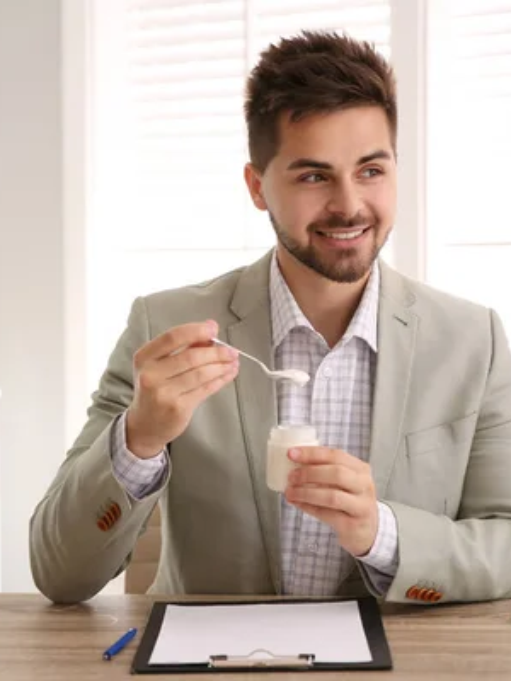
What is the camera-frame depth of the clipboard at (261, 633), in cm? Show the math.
Opposite edges: (140, 638), (386, 635)
Actual size across the view ≈ 26.6 cm
Size in pixels = √((386 − 140)² + (638 − 635)²) = 246 px
Focal length ≈ 1160 px
Depth = focal length × actual size ÷ size in pixels = 1160 × 26.6 ÷ 246 = 125.4 cm
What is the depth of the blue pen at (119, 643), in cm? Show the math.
Opposite edges: (103, 659), (137, 629)
Actual size across the view ≈ 5.2 cm
Size in pixels = √((137 − 103)² + (659 − 629)²) = 45 px
Depth = focal length × actual size ÷ size in pixels = 1160 × 5.2 ÷ 45 = 134.0 cm
